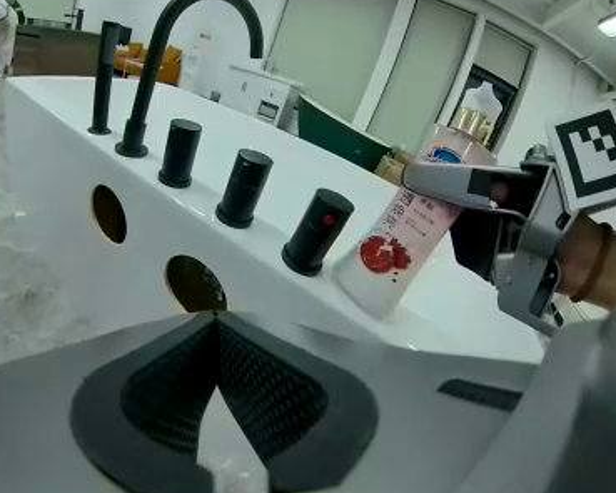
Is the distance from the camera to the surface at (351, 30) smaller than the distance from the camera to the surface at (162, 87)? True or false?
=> false
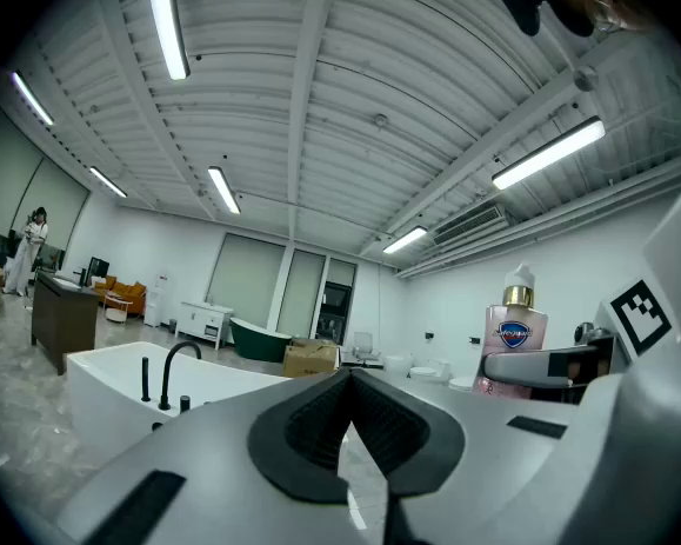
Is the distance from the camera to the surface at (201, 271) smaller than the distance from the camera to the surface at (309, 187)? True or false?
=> false
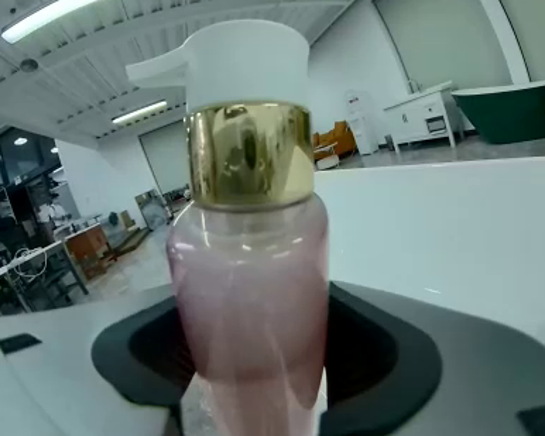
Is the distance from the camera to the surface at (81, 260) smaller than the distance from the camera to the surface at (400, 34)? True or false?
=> false
